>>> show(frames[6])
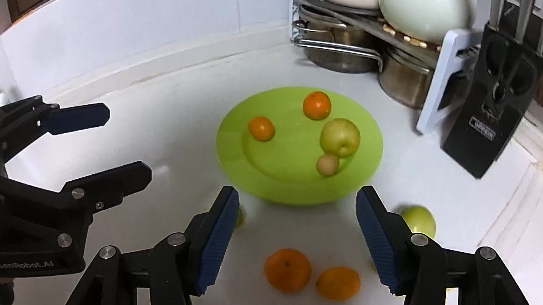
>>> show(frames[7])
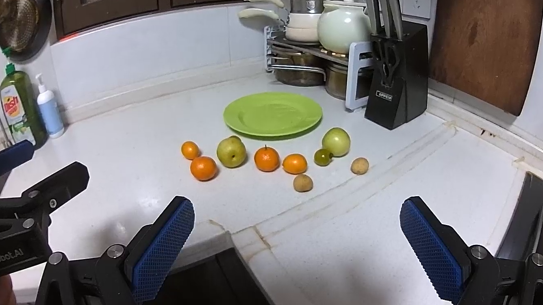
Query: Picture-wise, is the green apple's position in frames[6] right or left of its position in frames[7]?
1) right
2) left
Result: 1
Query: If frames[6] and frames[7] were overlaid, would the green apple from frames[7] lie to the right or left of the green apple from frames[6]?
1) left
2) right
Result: 1
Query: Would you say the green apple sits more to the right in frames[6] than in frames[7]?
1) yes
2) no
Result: 1
